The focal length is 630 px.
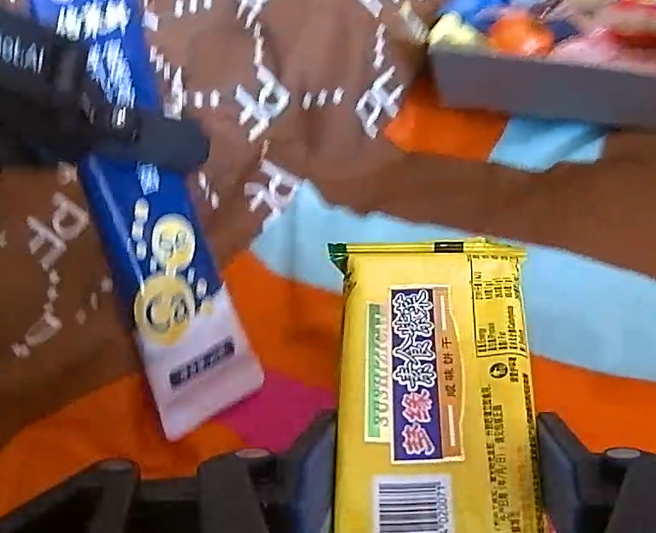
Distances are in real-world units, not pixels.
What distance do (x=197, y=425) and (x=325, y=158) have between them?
0.542 ft

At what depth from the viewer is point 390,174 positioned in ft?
1.050

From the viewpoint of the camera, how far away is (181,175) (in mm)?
204

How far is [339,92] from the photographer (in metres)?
0.334

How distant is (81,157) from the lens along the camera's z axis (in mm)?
180

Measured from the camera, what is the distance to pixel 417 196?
29.8 cm

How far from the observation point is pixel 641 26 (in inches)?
10.85

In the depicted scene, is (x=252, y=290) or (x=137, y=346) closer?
(x=137, y=346)

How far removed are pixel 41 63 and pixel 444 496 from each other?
0.422ft

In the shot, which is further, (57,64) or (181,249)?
(181,249)

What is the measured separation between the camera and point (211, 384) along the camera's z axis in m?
0.216

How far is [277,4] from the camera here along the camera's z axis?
13.38 inches

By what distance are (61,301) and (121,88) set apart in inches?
3.81

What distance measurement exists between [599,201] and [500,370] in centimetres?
16.4

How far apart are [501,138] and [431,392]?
0.231 m

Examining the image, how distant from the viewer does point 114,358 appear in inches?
8.45

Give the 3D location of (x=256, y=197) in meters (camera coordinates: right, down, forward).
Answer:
(-0.034, -0.032, 0.297)

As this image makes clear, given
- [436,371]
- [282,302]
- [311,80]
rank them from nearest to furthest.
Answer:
[436,371]
[282,302]
[311,80]

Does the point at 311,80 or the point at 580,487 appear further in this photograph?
the point at 311,80

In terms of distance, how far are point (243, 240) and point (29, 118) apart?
14.9cm

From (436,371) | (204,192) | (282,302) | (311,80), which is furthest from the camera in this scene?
(311,80)

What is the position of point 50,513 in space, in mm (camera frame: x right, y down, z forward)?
(-40, 34, 78)

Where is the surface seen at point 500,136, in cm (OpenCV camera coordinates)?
(9.1, -7.0, 32.4)
